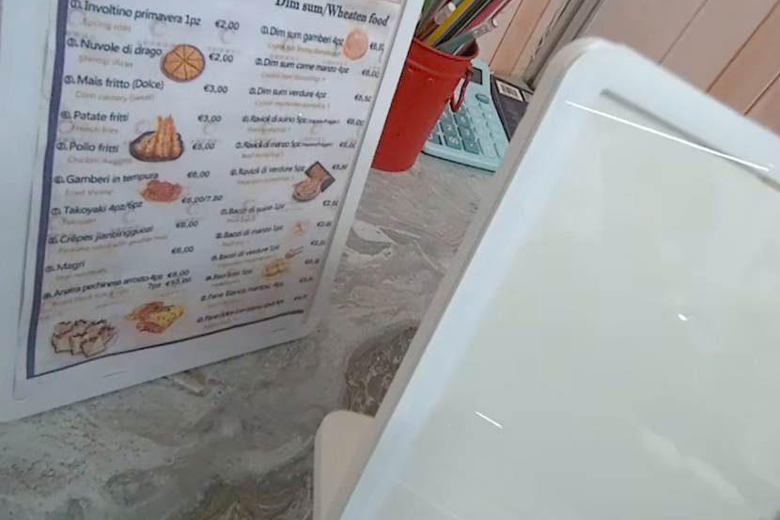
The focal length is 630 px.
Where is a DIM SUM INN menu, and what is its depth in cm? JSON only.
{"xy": [221, 22], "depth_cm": 24.0}
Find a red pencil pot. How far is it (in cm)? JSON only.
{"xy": [434, 72], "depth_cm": 49.2}
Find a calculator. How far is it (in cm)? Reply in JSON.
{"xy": [472, 132], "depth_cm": 63.2}
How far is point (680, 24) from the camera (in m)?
0.812
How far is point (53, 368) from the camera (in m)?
0.268
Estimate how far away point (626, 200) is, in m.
0.169
